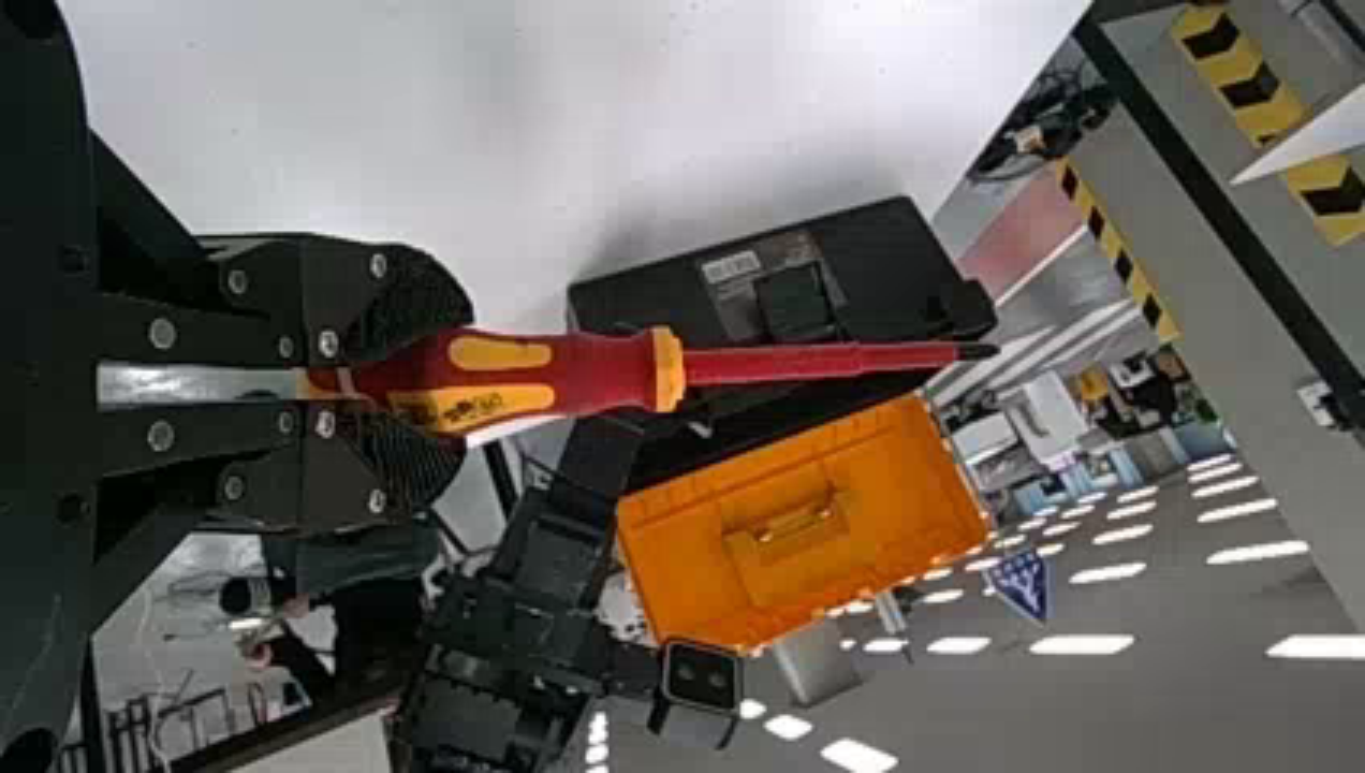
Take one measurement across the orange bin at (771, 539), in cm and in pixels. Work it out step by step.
Physical size ≈ 35.9 cm
Edge pixels: (637, 591), (961, 474)
Apparent size = √((961 − 637)² + (591 − 474)²) = 344 px
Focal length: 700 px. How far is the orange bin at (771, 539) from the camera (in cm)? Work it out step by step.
Distance = focal length × physical size / apparent size = 700 × 35.9 / 344 = 73.1 cm
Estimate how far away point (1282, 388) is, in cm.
207.8
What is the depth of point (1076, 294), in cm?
506.9
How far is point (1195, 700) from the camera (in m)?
4.735
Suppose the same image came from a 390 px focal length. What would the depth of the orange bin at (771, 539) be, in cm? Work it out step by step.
Distance = focal length × physical size / apparent size = 390 × 35.9 / 344 = 40.7 cm
